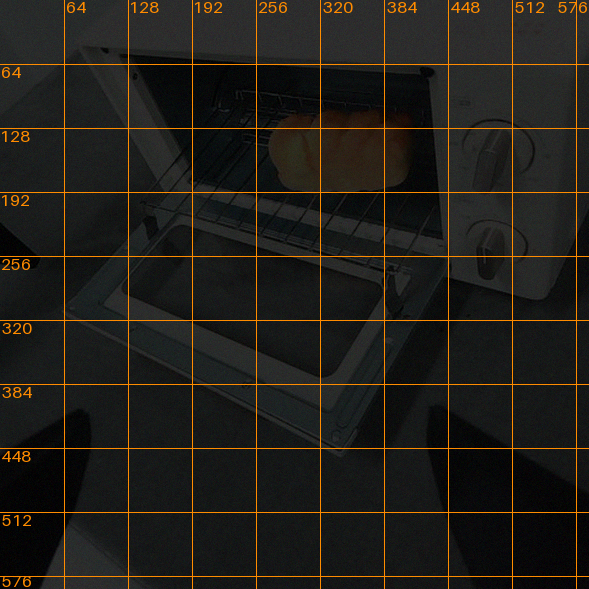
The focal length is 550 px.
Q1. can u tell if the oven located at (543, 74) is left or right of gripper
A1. Right.

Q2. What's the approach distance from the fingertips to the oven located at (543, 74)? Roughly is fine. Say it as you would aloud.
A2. Sixteen centimetres.

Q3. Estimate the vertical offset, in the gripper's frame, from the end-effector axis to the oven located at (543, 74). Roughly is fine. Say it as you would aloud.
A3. Seven centimetres up.

